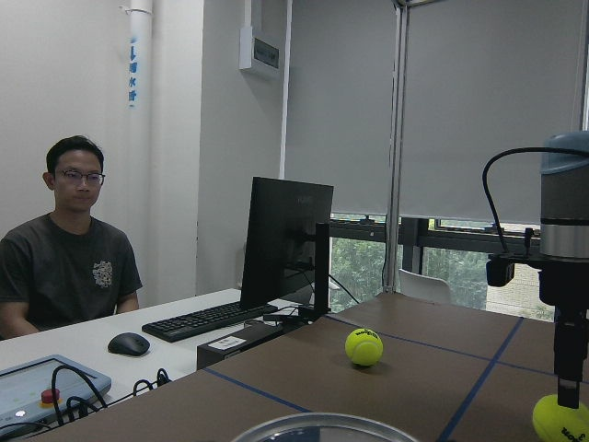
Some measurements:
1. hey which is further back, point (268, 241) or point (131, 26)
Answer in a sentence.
Point (131, 26) is the farther one.
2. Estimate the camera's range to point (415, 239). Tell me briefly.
2.62 metres or so.
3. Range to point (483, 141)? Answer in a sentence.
I'd say 2.20 metres.
